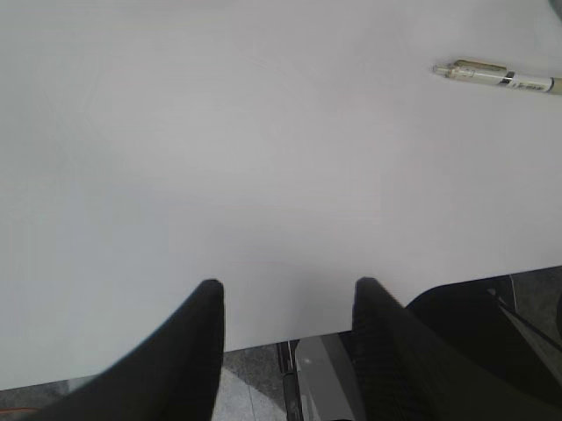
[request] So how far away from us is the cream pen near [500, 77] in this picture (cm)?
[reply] 34.5 cm.
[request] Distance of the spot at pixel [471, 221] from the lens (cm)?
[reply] 35.7 cm.
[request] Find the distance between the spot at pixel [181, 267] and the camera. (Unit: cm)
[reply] 34.3 cm.
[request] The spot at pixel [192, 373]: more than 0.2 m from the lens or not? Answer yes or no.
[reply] No.
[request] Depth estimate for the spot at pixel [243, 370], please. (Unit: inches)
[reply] 44.7 in.
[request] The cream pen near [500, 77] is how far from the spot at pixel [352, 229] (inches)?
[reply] 6.6 in.
